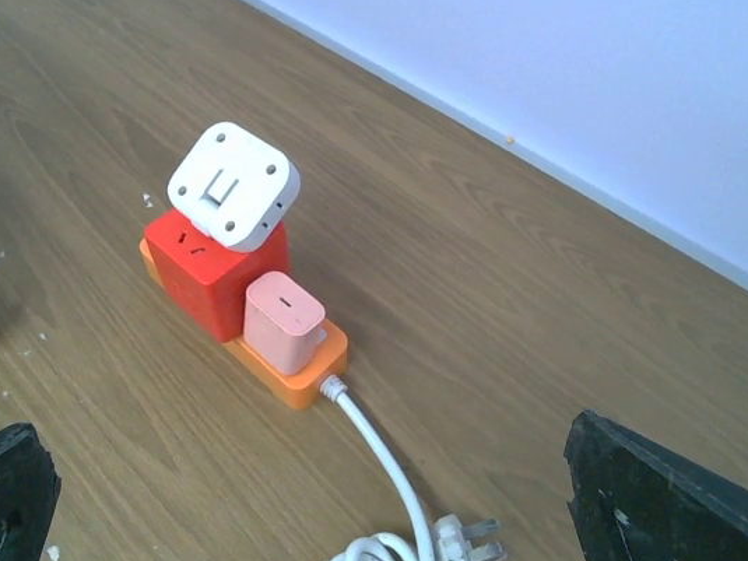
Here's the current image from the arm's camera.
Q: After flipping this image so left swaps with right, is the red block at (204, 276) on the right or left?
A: right
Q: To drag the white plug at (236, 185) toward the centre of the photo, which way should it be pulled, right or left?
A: right
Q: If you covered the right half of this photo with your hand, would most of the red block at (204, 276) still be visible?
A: yes
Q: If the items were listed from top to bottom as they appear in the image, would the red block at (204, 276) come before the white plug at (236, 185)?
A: no
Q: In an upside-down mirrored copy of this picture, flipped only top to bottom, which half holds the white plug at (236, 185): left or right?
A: left
